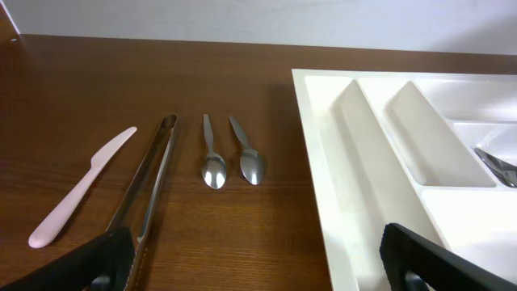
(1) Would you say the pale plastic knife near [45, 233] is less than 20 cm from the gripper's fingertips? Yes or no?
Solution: No
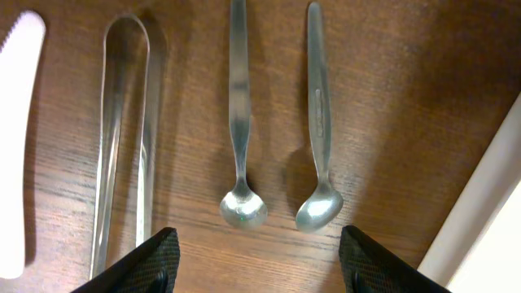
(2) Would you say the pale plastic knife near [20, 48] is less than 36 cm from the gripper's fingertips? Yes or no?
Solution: Yes
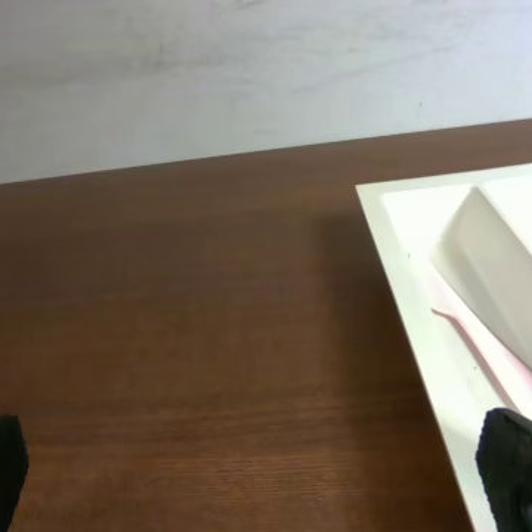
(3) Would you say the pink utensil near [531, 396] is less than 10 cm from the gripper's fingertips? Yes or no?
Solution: No
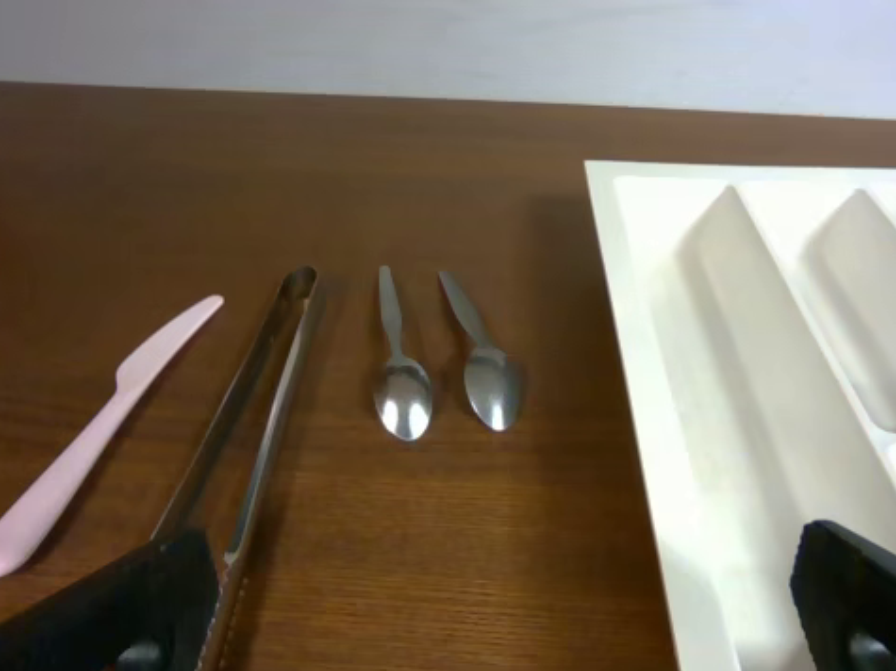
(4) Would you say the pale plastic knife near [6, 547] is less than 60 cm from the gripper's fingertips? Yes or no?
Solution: Yes
